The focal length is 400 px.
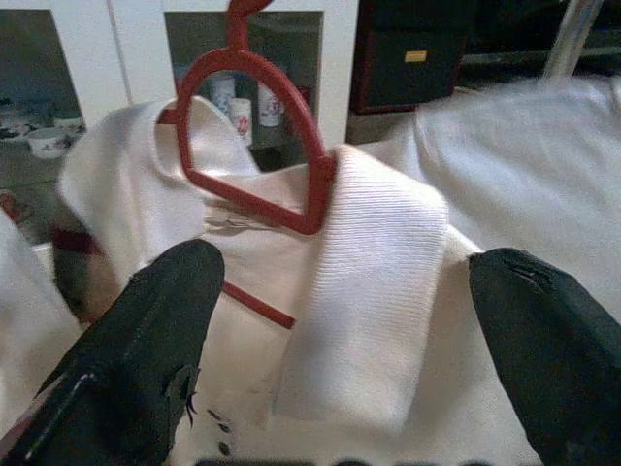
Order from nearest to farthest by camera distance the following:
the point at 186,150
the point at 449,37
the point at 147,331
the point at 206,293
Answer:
the point at 147,331, the point at 206,293, the point at 186,150, the point at 449,37

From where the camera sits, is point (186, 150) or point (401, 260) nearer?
point (401, 260)

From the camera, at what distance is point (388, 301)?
0.104 m

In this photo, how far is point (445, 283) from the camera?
10.2 centimetres

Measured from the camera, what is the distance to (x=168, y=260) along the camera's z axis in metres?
0.084

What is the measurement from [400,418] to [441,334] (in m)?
0.027

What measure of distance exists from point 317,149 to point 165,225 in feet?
0.285

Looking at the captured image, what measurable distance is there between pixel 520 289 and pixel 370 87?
77.1cm

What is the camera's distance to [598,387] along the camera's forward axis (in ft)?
0.200

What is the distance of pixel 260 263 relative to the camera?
151 mm

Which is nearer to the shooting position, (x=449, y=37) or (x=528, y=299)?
(x=528, y=299)

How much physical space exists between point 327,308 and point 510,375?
0.151 ft

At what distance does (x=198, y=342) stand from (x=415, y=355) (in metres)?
0.056

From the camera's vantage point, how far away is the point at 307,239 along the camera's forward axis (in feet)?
0.469

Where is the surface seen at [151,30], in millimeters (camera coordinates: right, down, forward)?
(-205, -258, 500)

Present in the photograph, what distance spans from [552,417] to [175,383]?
0.224 feet

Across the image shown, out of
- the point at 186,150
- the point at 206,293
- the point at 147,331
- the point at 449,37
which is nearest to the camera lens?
the point at 147,331

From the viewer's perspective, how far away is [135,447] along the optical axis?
0.211 ft

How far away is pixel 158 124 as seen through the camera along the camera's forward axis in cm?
16.5

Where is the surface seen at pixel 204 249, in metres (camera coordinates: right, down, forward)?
(-0.026, 0.004, 0.095)

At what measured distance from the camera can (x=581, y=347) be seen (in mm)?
64

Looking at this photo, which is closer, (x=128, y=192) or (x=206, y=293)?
(x=206, y=293)

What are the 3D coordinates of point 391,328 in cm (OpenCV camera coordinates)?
(2.1, 2.5, 10.4)
